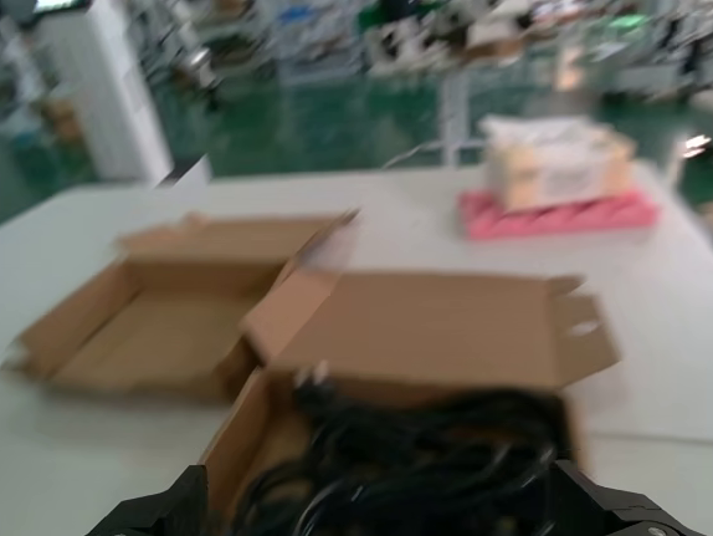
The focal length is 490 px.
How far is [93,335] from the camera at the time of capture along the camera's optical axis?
564mm

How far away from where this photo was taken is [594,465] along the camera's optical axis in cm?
32.9

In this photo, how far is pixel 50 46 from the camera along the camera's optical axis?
2.246 meters

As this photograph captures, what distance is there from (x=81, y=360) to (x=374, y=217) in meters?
0.427

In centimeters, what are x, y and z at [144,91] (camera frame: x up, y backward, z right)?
(90.1, -248.7, -108.2)

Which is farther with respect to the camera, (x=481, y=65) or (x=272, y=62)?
(x=272, y=62)

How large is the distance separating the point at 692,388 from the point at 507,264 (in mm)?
234

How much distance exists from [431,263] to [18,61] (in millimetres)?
7426

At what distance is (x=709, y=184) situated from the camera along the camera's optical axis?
2.013 meters

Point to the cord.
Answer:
[434, 471]

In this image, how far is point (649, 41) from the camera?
8.939ft

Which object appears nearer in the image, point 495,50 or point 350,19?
point 495,50

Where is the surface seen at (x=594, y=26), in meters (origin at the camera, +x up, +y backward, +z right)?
(2.153, -4.306, 2.123)

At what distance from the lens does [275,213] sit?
2.654 ft

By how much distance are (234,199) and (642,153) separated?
7.983ft

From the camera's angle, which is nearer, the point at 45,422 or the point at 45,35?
the point at 45,422

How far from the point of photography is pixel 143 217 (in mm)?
895

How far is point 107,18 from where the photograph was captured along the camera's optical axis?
7.425 ft
